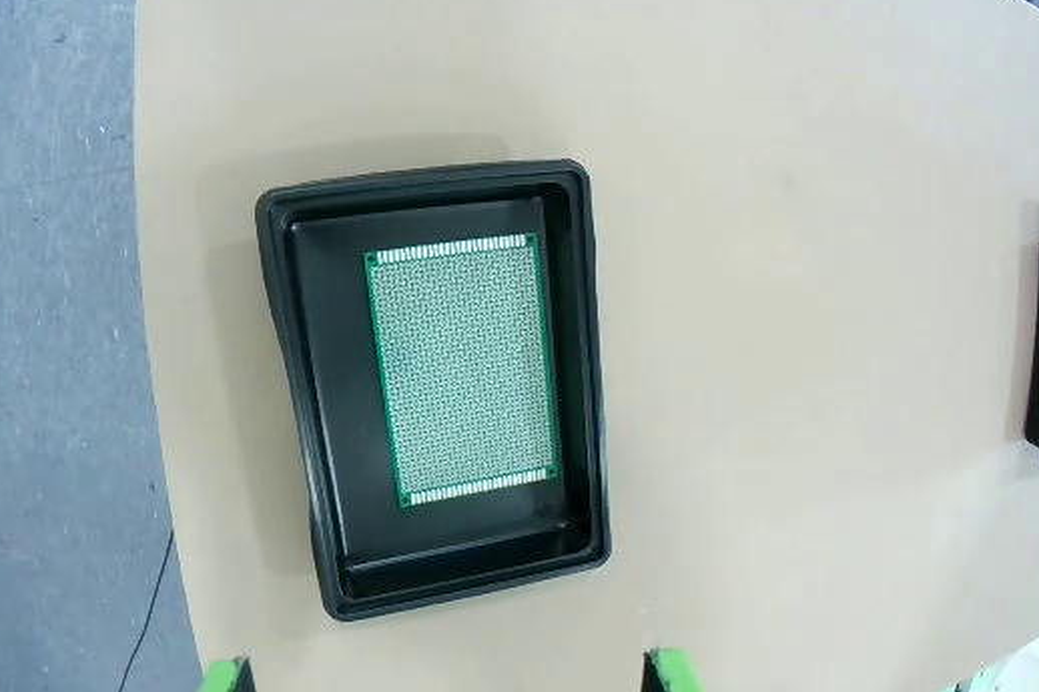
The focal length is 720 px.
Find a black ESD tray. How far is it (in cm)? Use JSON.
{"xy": [390, 556], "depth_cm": 34.5}
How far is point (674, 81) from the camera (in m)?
0.32
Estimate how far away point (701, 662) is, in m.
0.42
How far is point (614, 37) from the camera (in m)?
0.31
